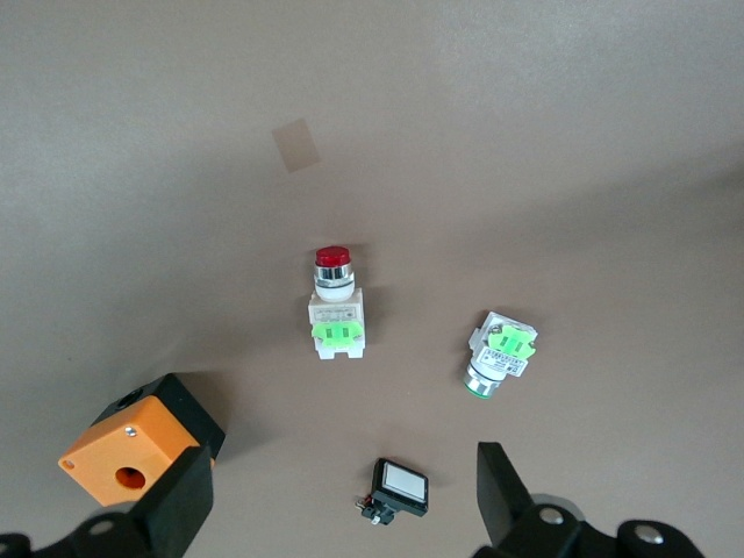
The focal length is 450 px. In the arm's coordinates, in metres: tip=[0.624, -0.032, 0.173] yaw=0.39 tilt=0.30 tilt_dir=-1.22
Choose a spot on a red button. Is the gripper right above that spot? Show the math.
Red button: pixel (334, 307)
Where the gripper would land: (363, 273)
Error right in the picture ≈ -0.020 m
Error up in the picture ≈ -0.014 m
Picture right, in the arm's axes = (cos(yaw), sin(yaw)) = (cos(0.39), sin(0.39)) = (0.925, 0.380)
Picture up, in the arm's axes = (-sin(yaw), cos(yaw)) = (-0.380, 0.925)
Move = error right * picture right + error up * picture up = -0.020 * (0.925, 0.380) + (-0.014) * (-0.380, 0.925) = (-0.013, -0.021) m
Target = tip + move = (0.624, -0.032) + (-0.013, -0.021) = (0.611, -0.053) m
Length of the move = sqrt((-0.013)^2 + (-0.021)^2) = 0.025 m
Lined up (within 0.02 m)? 0.025 >= 0.02, so no
